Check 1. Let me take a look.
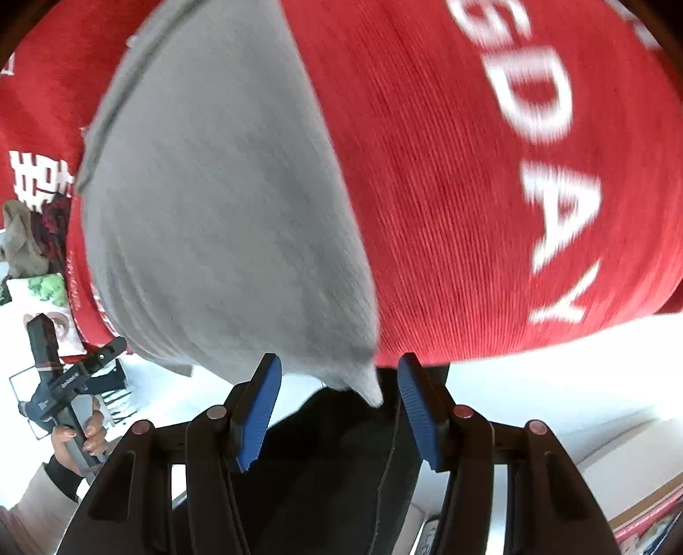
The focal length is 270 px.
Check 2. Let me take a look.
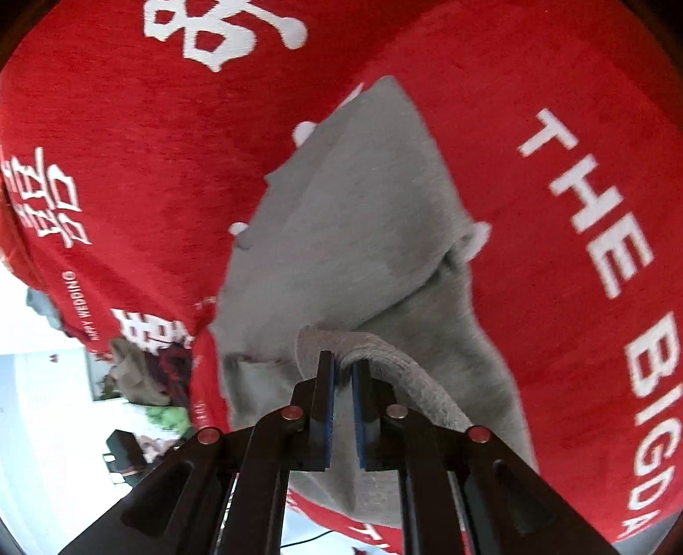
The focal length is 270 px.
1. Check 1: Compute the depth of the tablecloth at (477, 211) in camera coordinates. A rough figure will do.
It's roughly 0.09 m from the lens.
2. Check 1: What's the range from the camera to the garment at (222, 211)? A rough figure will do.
0.12 m, roughly.
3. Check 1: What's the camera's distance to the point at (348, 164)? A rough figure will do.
About 0.10 m.
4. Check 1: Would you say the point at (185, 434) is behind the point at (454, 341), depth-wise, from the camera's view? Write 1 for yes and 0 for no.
0
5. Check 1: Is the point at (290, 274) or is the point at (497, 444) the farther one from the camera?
The point at (290, 274) lies farther out.
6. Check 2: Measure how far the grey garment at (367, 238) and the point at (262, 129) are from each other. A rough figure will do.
Looks like 0.19 m.
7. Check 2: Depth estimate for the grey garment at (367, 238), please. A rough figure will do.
The depth is 0.19 m.
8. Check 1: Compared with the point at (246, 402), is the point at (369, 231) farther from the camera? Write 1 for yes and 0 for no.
1
